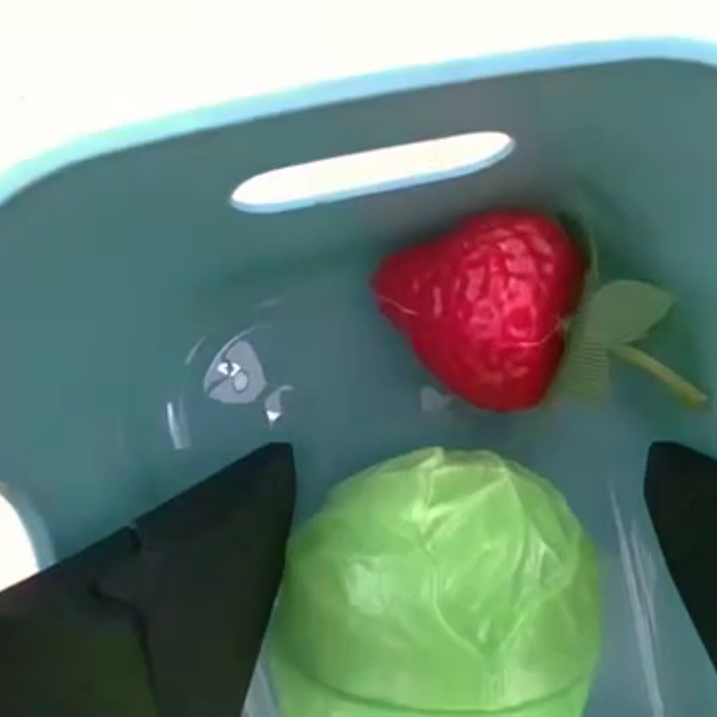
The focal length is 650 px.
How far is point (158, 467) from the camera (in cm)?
11.0
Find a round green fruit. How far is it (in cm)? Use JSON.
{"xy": [433, 578], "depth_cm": 8.4}
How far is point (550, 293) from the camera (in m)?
0.099
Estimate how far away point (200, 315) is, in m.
0.109
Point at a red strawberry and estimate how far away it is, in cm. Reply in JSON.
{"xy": [484, 301], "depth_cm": 9.8}
